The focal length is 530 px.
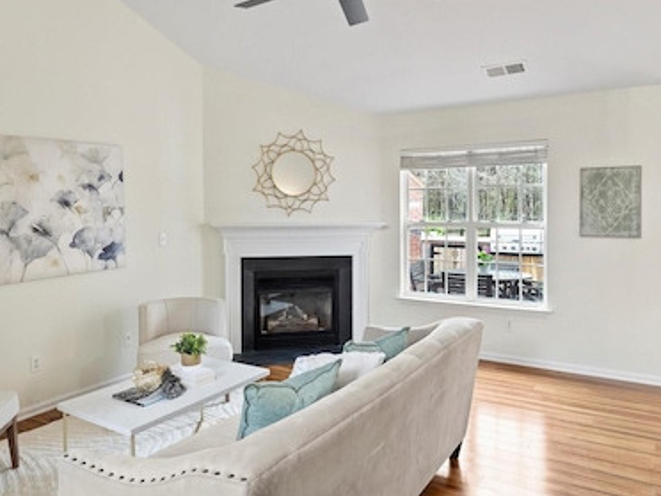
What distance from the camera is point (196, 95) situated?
4.91m

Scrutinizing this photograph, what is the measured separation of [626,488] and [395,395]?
1.74 metres

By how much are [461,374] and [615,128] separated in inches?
120

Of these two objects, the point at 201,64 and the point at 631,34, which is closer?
the point at 631,34

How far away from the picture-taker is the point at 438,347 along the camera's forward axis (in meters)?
2.47

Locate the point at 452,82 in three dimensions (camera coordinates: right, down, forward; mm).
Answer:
(1071, -1474, 4673)

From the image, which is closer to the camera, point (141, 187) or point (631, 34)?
point (631, 34)

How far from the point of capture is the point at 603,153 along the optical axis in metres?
4.70

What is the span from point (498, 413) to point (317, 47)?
314 centimetres

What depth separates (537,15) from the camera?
3.52m

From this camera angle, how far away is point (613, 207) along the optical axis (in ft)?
15.3

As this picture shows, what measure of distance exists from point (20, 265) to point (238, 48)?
2459mm

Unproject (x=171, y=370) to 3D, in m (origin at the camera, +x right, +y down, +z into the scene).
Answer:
(-0.97, 0.73, 3.21)

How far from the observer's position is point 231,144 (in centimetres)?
508

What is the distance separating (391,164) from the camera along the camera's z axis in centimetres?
574

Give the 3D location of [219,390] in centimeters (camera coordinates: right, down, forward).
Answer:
(-66, 83, 317)

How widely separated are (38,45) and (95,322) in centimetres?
214

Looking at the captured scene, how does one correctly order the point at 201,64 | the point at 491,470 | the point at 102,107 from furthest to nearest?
1. the point at 201,64
2. the point at 102,107
3. the point at 491,470

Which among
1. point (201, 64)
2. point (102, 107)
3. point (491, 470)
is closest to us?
point (491, 470)

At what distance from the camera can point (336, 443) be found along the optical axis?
164cm

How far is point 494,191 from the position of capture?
17.5 feet

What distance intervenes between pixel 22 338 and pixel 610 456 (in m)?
3.89

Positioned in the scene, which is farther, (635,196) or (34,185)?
(635,196)
